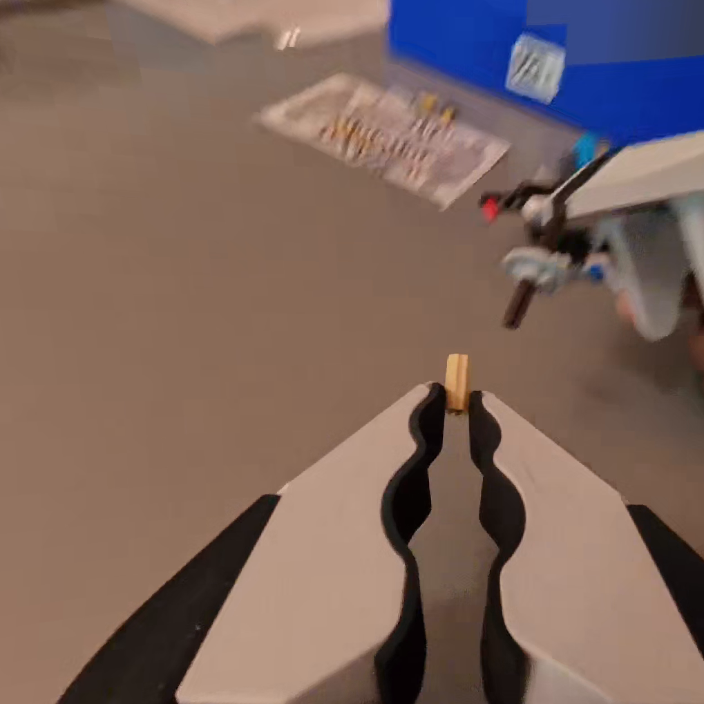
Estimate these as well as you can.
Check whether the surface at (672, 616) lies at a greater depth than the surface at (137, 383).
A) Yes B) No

B) No

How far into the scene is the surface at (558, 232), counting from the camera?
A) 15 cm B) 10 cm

A) 15 cm

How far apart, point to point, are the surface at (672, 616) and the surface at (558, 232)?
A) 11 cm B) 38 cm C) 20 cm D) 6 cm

A) 11 cm

